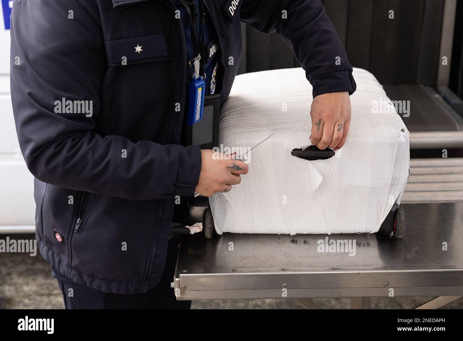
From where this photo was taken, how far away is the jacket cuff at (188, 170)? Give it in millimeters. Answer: That's 1453 millimeters.
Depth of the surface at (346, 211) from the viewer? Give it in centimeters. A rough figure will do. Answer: Maybe 167 centimeters.
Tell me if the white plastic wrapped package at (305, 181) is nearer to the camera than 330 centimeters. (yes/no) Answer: Yes
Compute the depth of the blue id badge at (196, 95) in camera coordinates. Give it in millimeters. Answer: 1507 millimeters.
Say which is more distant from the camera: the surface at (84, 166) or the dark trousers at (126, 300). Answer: I think the dark trousers at (126, 300).
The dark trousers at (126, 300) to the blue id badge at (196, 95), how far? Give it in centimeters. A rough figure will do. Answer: That's roughly 54 centimeters.
